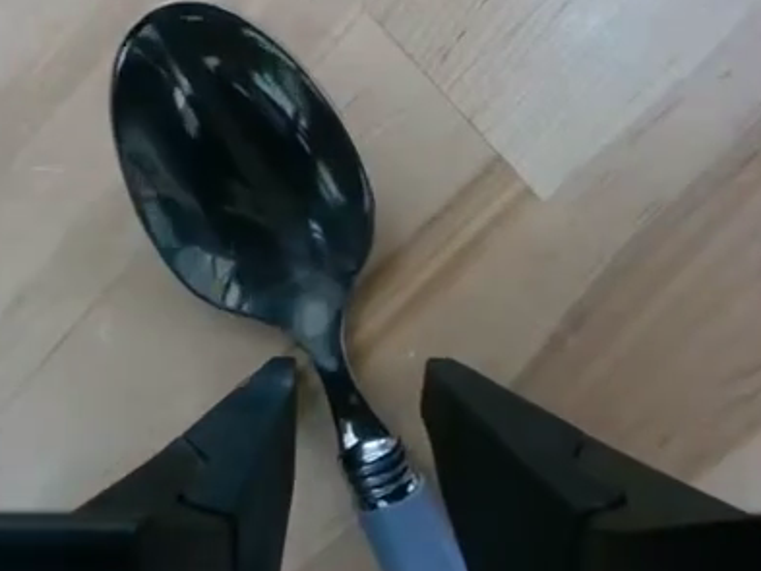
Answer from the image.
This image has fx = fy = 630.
The distance from the gripper fingertips to the purple spoon @ 254,194 is what? Tell me briefly.
=> The separation between the fingertips and the purple spoon @ 254,194 measures 43 mm.
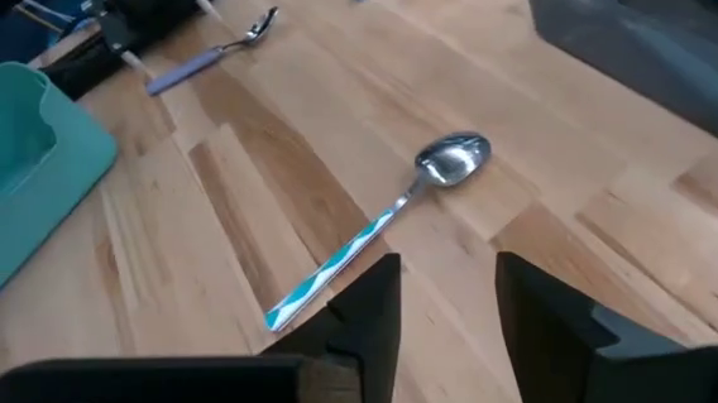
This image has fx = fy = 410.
The distance from the gripper fingertips to the blue-handled spoon @ 378,229 is what? Tell me briefly.
=> The separation between the fingertips and the blue-handled spoon @ 378,229 measures 150 mm.
